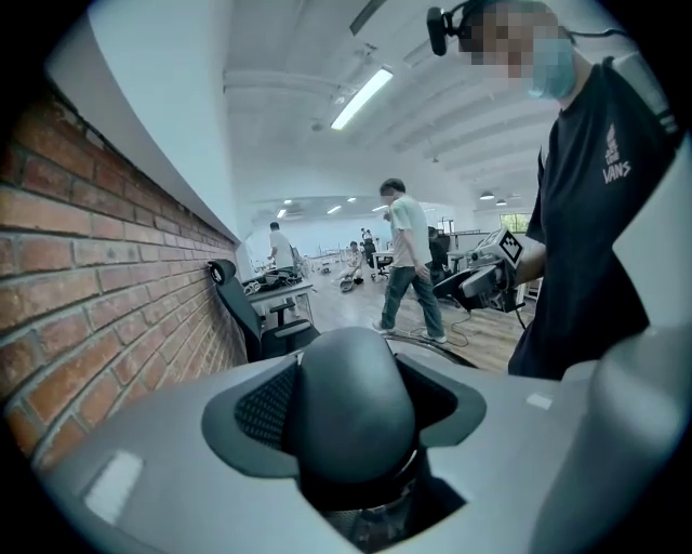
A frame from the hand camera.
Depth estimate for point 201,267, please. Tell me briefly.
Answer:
Point 201,267 is at a depth of 79 cm.
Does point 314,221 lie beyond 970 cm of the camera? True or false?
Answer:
False
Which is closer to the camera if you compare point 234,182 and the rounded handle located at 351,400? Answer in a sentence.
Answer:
For point 234,182 versus the rounded handle located at 351,400, closer to the camera is the rounded handle located at 351,400.
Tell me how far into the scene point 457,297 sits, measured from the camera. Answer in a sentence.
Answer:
Relative to the camera, point 457,297 sits at a depth of 31 cm.
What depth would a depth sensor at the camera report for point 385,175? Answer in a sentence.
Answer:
From where the picture was taken, point 385,175 is about 349 cm away.
